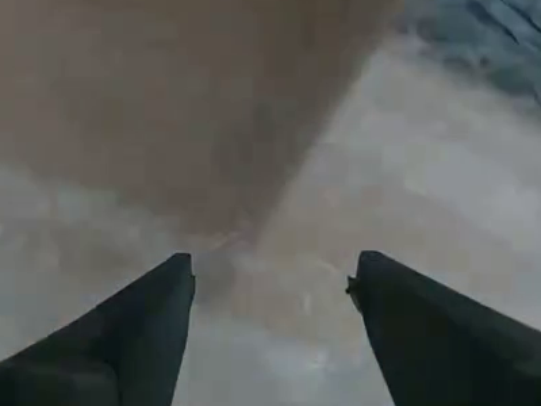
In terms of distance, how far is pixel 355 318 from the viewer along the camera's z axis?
20.3 cm

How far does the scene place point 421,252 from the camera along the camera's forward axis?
234 mm

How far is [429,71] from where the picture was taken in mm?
330

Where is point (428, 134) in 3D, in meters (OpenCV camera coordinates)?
(0.100, -0.044, 0.289)

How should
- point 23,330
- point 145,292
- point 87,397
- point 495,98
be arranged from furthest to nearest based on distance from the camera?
point 495,98, point 23,330, point 145,292, point 87,397

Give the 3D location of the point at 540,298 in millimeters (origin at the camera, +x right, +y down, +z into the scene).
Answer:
(139, 49, 240)

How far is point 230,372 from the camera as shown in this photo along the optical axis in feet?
0.575

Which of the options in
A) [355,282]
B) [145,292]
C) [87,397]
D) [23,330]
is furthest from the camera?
[355,282]

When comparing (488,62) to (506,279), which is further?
(488,62)

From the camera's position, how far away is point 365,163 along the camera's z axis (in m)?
0.259

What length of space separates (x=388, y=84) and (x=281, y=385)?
215 mm

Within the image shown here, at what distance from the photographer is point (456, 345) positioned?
70mm

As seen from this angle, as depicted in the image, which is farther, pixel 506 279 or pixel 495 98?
pixel 495 98

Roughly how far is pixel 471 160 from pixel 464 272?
0.085 metres

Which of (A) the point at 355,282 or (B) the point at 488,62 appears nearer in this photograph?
(A) the point at 355,282

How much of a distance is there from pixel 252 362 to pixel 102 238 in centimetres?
8.3

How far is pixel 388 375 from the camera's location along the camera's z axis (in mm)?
93

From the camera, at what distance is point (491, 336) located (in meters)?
0.068

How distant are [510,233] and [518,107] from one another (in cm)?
12.3

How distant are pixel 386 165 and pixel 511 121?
123 mm

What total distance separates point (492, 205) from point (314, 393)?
0.531 ft

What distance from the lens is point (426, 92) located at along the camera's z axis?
0.314m

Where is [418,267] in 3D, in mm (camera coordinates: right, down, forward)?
(74, 32, 229)
